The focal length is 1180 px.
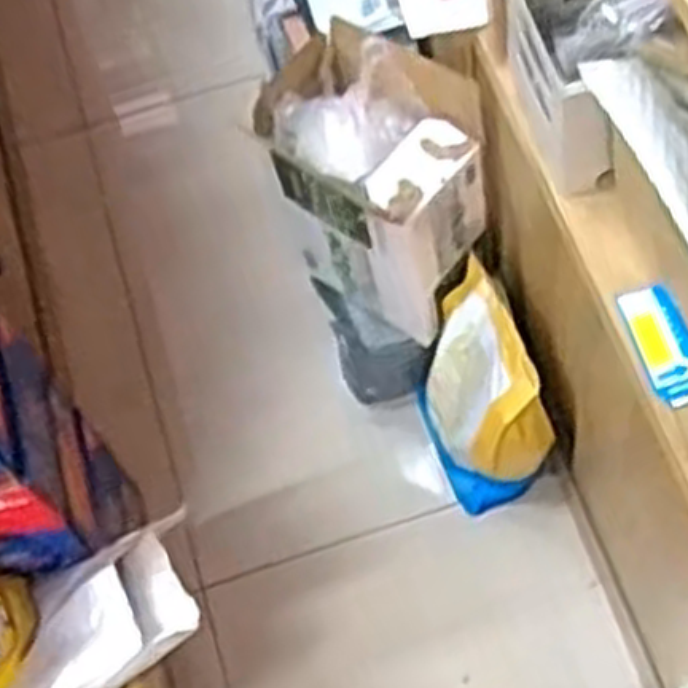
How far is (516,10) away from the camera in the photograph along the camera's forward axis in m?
0.966

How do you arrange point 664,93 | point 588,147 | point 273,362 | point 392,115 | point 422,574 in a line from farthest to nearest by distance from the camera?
point 273,362
point 422,574
point 392,115
point 588,147
point 664,93

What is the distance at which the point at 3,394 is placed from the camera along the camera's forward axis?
112.7 centimetres

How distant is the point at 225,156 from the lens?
1.915 metres

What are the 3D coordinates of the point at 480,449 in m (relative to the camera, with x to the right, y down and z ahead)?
(0.161, 0.125, 1.385)

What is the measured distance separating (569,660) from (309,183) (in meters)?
0.627

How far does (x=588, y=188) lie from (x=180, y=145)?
42.88 inches

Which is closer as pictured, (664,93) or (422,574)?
(664,93)

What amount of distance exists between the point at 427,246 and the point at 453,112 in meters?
0.150

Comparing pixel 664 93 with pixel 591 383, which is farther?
pixel 591 383

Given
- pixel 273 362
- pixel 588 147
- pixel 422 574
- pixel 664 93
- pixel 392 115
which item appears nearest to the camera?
pixel 664 93

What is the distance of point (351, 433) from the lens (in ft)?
5.055

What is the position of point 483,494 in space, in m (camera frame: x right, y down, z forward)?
(0.174, 0.188, 1.454)

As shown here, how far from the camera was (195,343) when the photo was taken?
1730mm

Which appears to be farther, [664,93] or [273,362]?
[273,362]

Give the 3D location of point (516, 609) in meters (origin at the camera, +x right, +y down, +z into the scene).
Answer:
(0.209, 0.321, 1.396)

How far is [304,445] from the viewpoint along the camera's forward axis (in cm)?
155.2

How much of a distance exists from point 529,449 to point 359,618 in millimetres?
303

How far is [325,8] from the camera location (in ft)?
4.679

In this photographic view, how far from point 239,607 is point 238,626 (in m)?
0.024

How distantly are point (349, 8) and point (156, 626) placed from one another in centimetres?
75.4

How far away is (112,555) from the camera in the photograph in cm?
117.2

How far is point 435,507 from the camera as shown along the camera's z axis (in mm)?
1476
